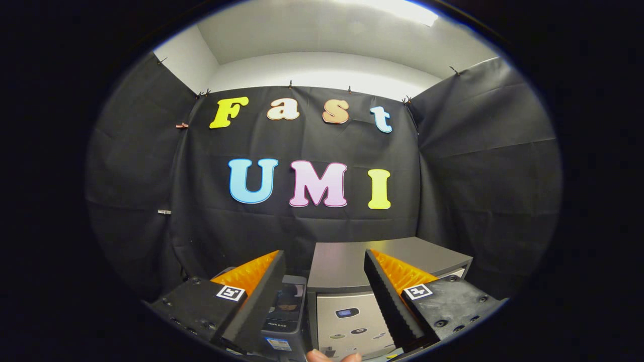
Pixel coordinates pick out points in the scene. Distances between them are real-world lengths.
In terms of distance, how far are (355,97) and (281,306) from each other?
161.2cm

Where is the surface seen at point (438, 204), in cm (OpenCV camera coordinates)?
(76.3, 13.3, 93.2)

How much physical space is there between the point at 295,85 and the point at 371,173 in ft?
3.484

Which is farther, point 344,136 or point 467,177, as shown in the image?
point 344,136

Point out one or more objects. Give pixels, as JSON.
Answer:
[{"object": "person", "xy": [322, 355]}, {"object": "washing machine", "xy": [347, 311]}]

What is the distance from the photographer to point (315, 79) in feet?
3.832

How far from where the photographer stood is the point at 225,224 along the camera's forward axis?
0.877 meters

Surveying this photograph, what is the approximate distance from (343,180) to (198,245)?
114.0cm

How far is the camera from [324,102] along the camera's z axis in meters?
1.124

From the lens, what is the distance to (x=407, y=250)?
15.98 inches

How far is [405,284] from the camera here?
0.264 ft

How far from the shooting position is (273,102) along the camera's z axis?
1063 mm

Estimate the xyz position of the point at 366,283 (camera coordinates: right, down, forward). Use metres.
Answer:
(0.071, 0.196, 0.241)

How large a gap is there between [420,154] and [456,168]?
1.207 feet

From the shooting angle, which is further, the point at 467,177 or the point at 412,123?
the point at 412,123

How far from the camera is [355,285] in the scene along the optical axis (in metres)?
0.238

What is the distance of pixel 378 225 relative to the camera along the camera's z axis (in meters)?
1.028
